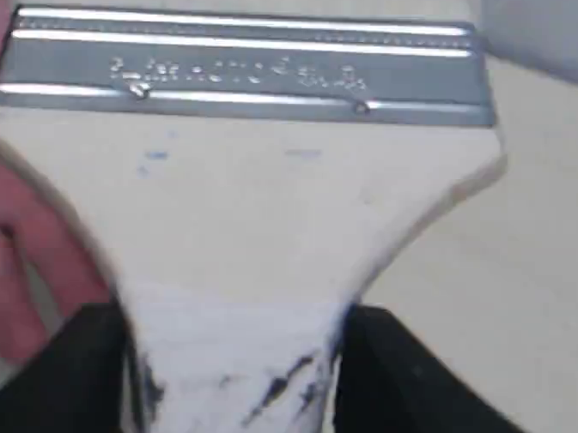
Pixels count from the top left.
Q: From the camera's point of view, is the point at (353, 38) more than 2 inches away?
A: Yes
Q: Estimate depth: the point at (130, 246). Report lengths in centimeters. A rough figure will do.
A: Roughly 11 centimeters
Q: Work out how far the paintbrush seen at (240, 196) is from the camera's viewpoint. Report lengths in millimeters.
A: Roughly 112 millimeters
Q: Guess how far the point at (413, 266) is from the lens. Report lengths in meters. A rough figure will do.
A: Roughly 0.44 meters
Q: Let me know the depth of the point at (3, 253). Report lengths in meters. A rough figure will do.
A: Roughly 0.28 meters
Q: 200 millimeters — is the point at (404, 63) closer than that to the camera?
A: Yes
